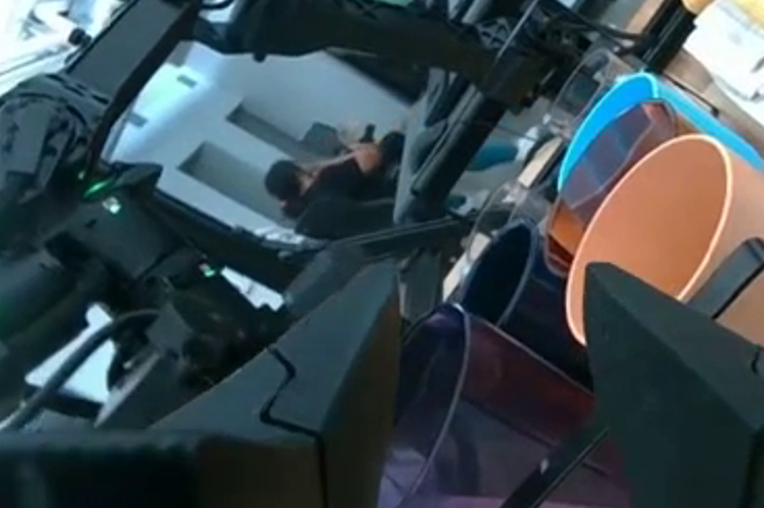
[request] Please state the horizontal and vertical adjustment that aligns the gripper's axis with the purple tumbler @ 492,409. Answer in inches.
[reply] Right by 0.3 in; down by 3.5 in.
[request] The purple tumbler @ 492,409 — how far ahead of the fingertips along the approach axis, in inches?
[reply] ~3.1 in.
